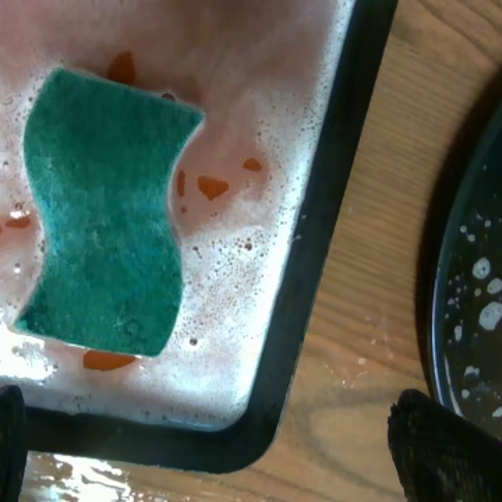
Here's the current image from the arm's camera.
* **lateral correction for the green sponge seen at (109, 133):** left
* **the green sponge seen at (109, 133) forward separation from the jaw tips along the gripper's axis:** 12.5 cm
